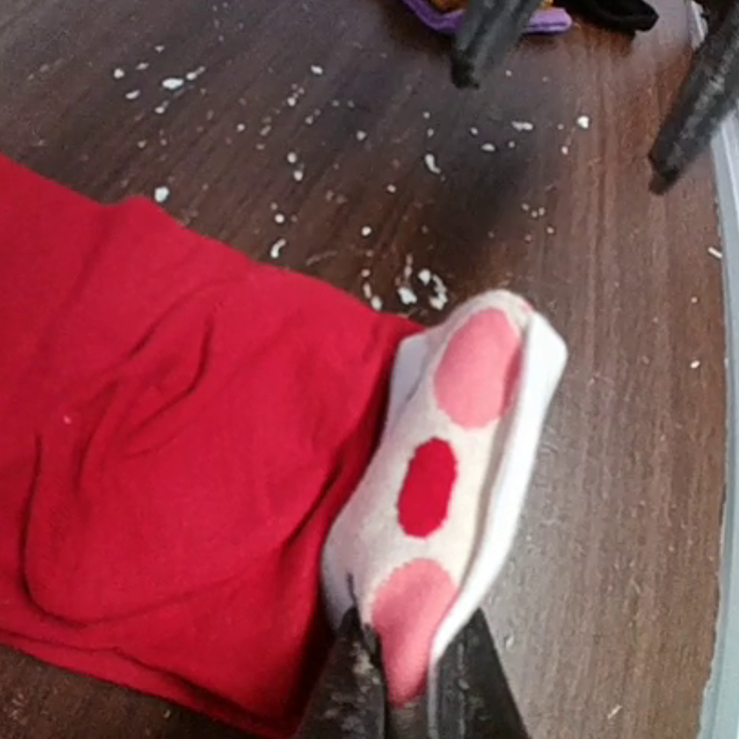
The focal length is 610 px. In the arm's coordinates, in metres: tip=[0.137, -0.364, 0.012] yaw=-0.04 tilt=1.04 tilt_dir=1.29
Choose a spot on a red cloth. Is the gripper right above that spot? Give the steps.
Red cloth: at (95, 425)
Spot straight below the gripper: (411, 632)
Error right in the picture ≈ -0.056 m
Error up in the picture ≈ 0.028 m
Picture right, in the arm's axes = (cos(yaw), sin(yaw)) = (cos(-0.04), sin(-0.04)) = (0.999, -0.040)
Picture up, in the arm's axes = (-sin(yaw), cos(yaw)) = (0.040, 0.999)
Move = error right × picture right + error up × picture up = -0.056 × (0.999, -0.040) + 0.028 × (0.040, 0.999) = (-0.055, 0.030) m
Goal = tip + move = (0.137, -0.364) + (-0.055, 0.030) = (0.082, -0.334) m
Length of the move = √((-0.055)² + 0.030²) = 0.063 m
Lined up (within 0.02 m)? 0.063 ≥ 0.02, so no
